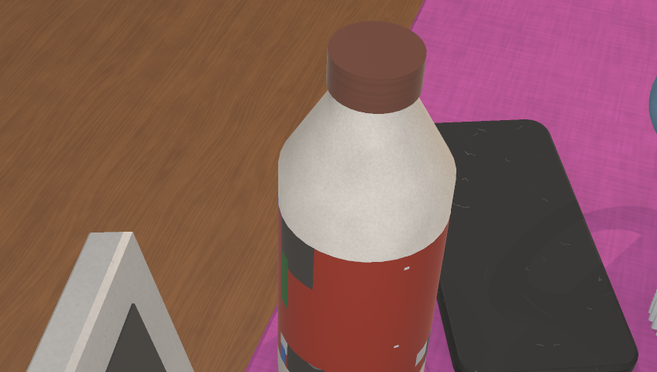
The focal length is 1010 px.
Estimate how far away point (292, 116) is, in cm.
164.6
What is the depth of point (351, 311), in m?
0.34
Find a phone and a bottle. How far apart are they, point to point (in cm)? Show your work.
Phone: at (523, 260), depth ≈ 44.4 cm
Bottle: at (362, 211), depth ≈ 31.5 cm
Gap across the image ≈ 7.9 cm
Depth gap = 44.4 - 31.5 = 12.9 cm
Distance = sqrt(gap across the image^2 + depth gap^2) = sqrt(7.9^2 + 12.9^2) = 15.1 cm
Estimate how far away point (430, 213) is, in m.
0.32
